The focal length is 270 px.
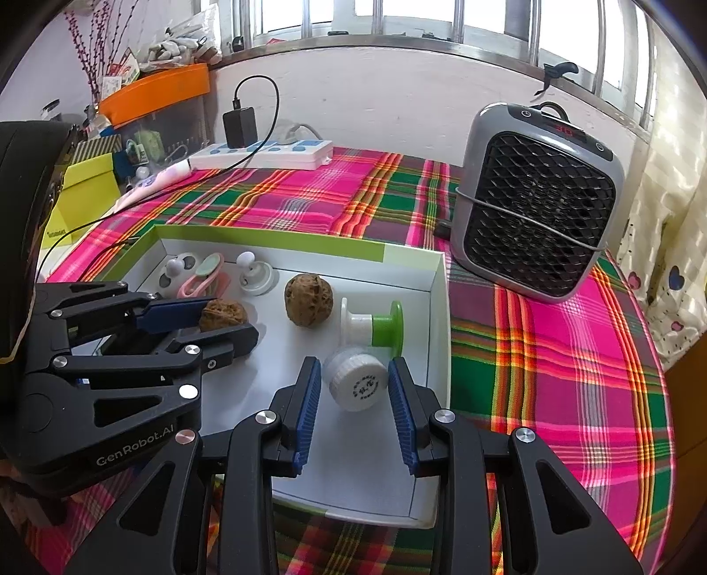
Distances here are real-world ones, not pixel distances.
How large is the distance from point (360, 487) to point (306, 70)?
59.1 centimetres

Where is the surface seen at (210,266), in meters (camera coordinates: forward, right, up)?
(0.169, -0.097, 0.020)

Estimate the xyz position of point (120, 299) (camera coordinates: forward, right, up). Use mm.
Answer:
(109, -126, -2)

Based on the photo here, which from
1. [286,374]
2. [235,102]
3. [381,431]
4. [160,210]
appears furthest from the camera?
[235,102]

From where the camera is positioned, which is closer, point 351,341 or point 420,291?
point 351,341

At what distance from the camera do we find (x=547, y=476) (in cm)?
4.6

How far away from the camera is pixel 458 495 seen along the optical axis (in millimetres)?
47

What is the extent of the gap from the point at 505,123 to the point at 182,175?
43.8cm

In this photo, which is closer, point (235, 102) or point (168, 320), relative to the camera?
point (168, 320)

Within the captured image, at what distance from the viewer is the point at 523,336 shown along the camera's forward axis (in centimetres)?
15.6

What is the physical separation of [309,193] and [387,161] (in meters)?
0.16

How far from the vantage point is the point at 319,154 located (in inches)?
13.46

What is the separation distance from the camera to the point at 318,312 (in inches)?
5.97

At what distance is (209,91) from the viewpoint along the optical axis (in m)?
0.41

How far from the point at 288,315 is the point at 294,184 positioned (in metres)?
0.21

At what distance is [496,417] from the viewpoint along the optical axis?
0.400 feet

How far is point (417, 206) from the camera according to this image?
0.27m

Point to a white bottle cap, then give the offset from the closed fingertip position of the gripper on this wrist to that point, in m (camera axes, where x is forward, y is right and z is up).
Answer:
[356, 383], offset (-0.024, 0.001, 0.002)
